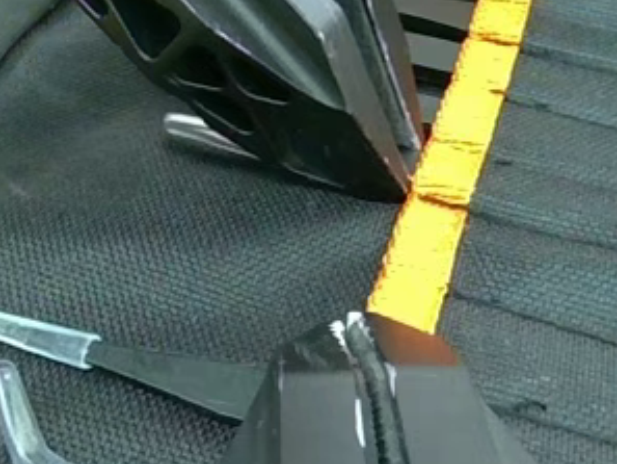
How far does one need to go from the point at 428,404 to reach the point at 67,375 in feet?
0.197

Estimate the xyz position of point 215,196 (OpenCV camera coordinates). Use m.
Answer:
(-0.015, -0.006, 0.135)

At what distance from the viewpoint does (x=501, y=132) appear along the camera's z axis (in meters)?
0.142

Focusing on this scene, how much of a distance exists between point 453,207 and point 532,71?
3.7 cm

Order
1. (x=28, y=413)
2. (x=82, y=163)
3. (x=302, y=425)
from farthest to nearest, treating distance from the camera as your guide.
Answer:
(x=82, y=163) → (x=28, y=413) → (x=302, y=425)

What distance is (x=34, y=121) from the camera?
14.7 centimetres

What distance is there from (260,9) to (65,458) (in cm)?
6.6

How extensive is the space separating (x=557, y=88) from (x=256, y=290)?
6.7cm

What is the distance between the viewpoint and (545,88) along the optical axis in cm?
14.9

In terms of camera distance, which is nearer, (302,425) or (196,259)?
(302,425)

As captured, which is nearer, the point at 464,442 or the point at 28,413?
the point at 464,442

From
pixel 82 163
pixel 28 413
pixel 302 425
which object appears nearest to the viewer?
pixel 302 425

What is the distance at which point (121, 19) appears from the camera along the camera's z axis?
12.2cm

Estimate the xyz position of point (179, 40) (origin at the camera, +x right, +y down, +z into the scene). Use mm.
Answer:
(-19, -27, 119)

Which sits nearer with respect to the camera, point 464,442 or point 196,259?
point 464,442

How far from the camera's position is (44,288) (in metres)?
0.123

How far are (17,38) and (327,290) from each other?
0.083 meters

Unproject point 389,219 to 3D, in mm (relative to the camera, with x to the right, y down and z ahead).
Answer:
(13, -2, 131)

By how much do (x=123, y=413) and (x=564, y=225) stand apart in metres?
0.072

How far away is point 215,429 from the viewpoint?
10.8cm

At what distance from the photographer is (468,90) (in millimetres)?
148

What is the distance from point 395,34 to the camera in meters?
0.133

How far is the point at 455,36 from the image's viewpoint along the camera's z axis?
16.1 centimetres
